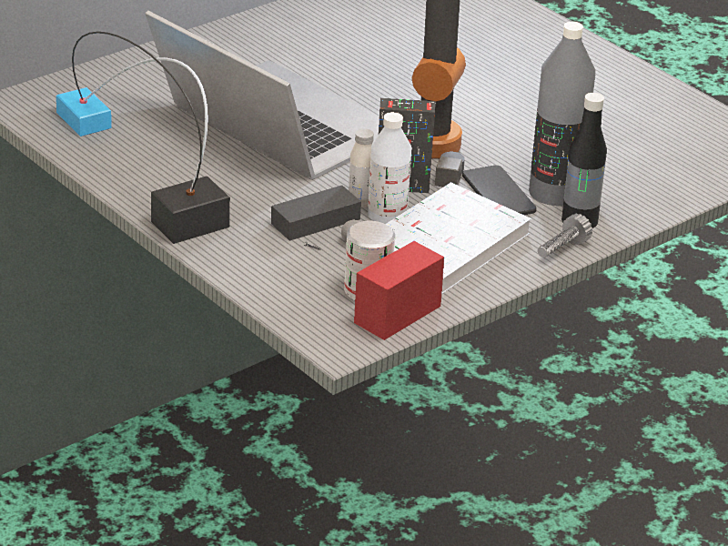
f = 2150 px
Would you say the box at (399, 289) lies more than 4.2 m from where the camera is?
no

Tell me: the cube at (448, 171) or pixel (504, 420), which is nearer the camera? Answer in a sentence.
The cube at (448, 171) is in front.

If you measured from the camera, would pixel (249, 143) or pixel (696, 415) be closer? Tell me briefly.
Pixel (249, 143), by the look of it.

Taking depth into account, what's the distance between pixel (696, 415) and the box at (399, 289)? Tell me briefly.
1.50 m

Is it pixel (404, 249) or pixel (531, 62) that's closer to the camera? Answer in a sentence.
The nearer one is pixel (404, 249).

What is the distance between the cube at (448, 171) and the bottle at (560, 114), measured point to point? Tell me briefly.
~0.22 m

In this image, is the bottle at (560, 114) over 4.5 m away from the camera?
no

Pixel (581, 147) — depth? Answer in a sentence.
I'd estimate 3.43 m.

